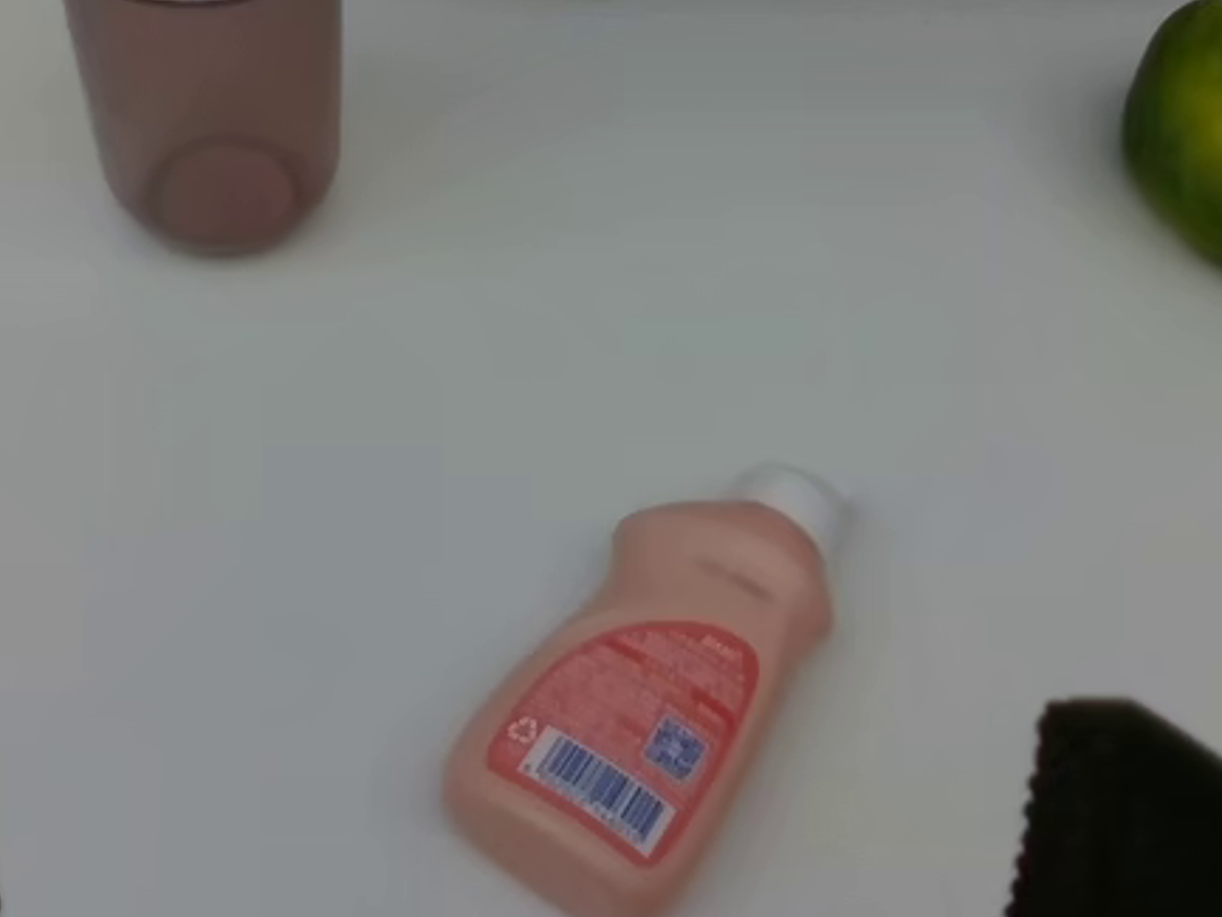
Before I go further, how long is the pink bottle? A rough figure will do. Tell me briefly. Roughly 11 centimetres.
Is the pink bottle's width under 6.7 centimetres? yes
